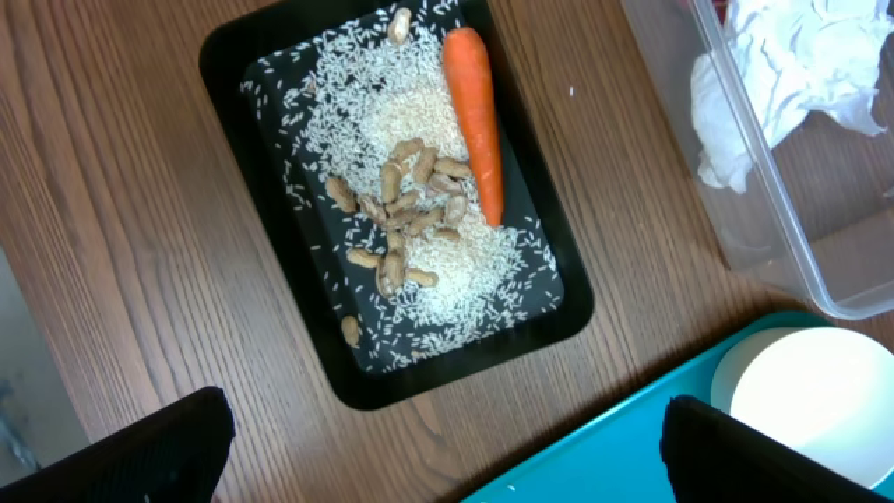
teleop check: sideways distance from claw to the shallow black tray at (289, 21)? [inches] 4.2 inches to the left.
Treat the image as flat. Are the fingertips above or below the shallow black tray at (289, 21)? Below.
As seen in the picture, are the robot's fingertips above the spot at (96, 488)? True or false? True.
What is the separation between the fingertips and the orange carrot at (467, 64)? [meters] roughly 0.253 meters
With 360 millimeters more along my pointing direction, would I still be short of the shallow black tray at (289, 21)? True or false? false
